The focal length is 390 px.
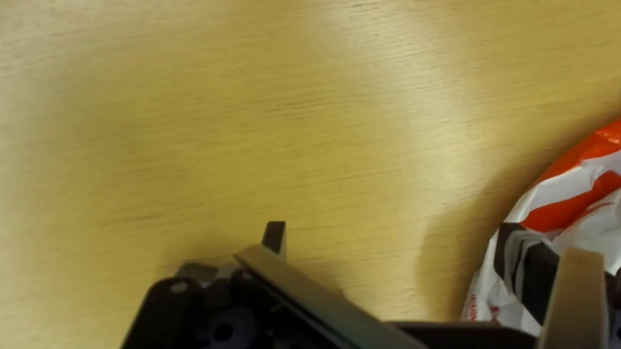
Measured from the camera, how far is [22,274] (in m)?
0.284

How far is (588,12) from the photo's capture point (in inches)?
11.28

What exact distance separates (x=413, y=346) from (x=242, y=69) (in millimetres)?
239

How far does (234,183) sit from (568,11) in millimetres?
275

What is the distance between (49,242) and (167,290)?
23.4 cm

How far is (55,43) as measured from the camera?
0.266m

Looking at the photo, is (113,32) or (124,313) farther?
(124,313)

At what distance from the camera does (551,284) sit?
0.409 ft

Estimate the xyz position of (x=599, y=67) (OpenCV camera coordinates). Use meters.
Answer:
(0.217, -0.081, 0.292)

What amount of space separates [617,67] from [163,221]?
357mm

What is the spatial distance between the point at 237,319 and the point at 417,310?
233 mm

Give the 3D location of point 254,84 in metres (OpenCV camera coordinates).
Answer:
(-0.039, -0.063, 0.279)

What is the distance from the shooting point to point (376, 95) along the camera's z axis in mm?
285

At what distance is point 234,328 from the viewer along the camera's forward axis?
111mm

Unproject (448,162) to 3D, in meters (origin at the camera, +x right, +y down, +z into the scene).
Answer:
(0.105, -0.009, 0.295)

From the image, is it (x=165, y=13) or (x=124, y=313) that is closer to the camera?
(x=165, y=13)

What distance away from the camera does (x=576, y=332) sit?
0.262ft

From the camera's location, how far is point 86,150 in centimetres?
27.6

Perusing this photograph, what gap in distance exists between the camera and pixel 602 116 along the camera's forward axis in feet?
0.976

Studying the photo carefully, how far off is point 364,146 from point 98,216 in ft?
0.647
